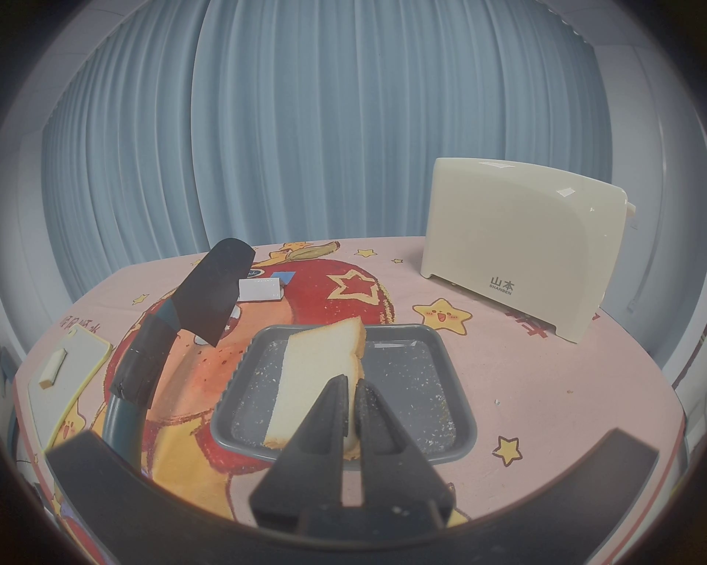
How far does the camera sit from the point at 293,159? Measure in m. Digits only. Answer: 0.753
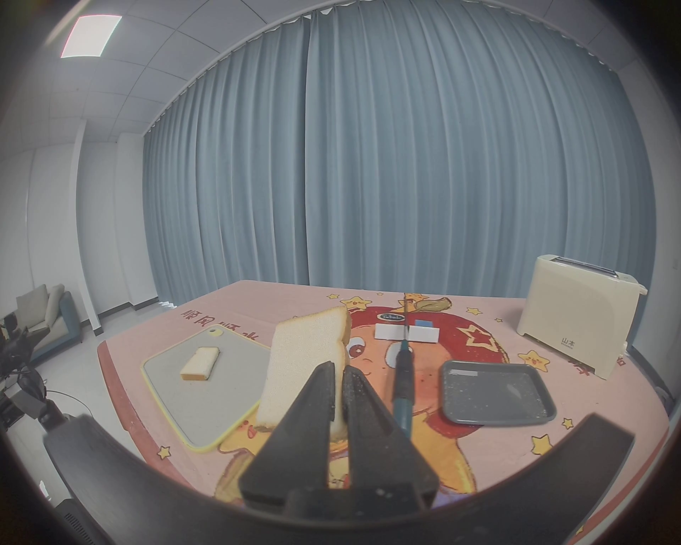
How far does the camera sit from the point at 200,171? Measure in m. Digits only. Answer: 1.321
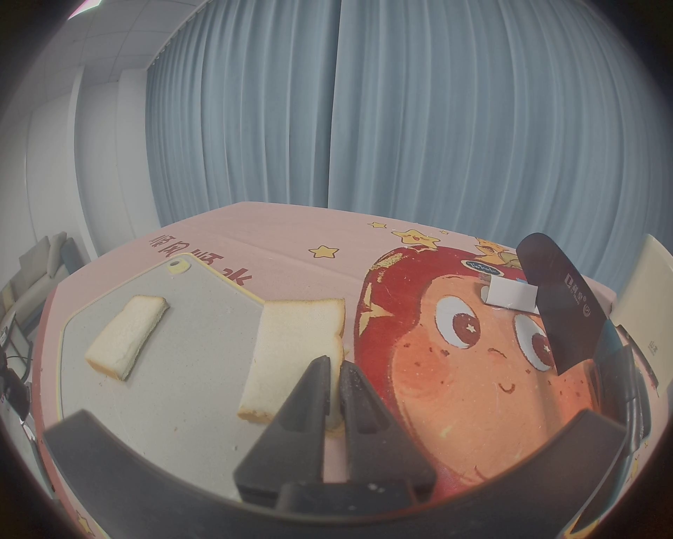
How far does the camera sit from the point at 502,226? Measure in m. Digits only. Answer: 0.648
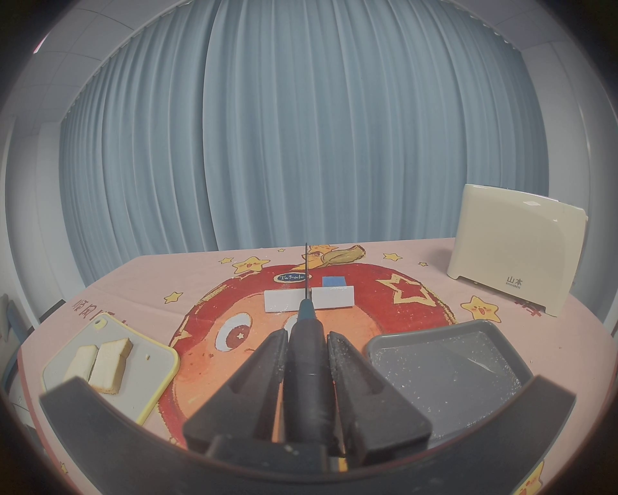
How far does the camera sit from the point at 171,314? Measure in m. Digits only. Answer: 0.198
